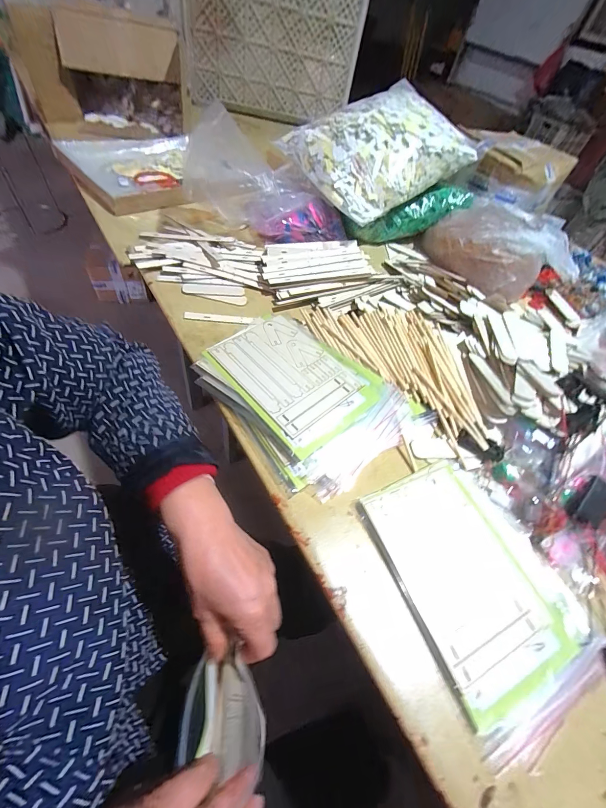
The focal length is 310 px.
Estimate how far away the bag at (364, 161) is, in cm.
64.7
